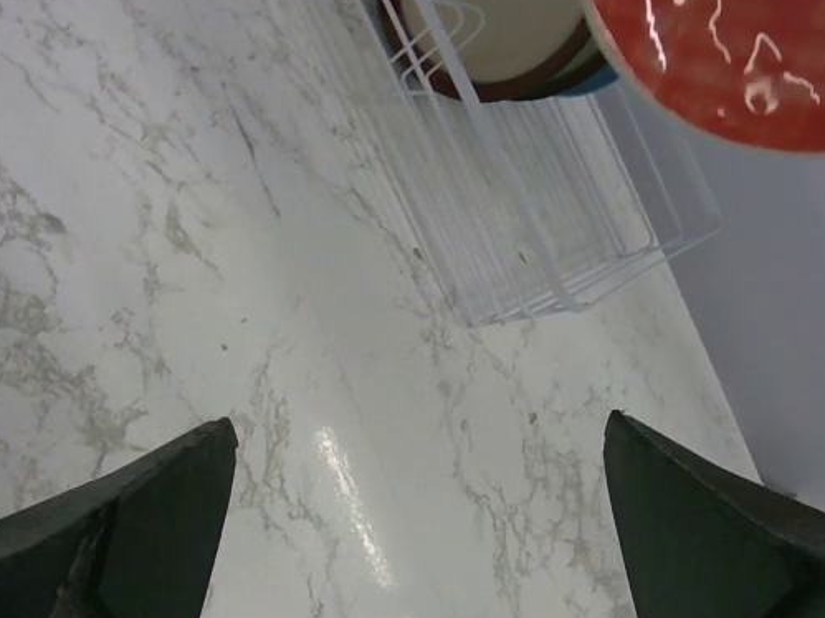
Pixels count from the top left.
Measured at the fingertips, my distance to the top plate near column 789, row 50 is 0.253 m.
